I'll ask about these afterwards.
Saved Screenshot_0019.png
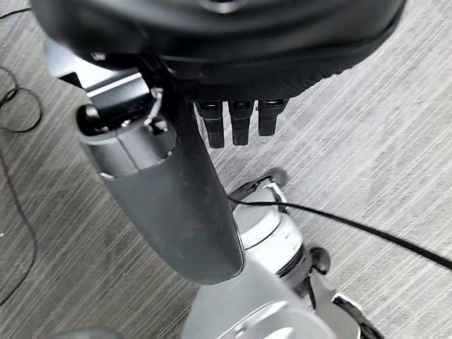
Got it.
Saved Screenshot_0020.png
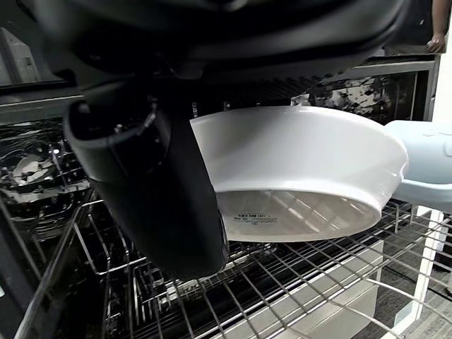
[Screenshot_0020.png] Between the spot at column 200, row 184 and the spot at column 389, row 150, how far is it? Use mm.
107 mm

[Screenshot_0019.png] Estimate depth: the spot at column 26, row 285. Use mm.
702 mm

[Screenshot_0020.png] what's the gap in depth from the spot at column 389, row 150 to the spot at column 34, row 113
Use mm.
44 mm

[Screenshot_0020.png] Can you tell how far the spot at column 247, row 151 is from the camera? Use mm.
105 mm

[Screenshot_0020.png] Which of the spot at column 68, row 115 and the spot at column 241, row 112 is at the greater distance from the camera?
the spot at column 241, row 112

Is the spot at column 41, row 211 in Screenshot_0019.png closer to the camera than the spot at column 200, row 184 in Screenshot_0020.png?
no

